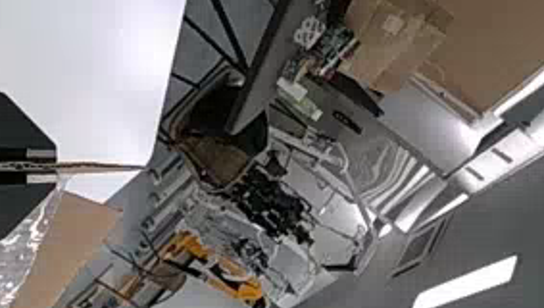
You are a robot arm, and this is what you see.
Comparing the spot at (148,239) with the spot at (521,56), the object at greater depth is the spot at (148,239).
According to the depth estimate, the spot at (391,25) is 5.0 ft from the camera.
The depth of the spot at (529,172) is 14.1 ft.
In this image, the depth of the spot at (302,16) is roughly 3.9 ft.
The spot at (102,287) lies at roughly 14.8 ft from the camera.
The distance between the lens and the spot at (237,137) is 6.7 ft.
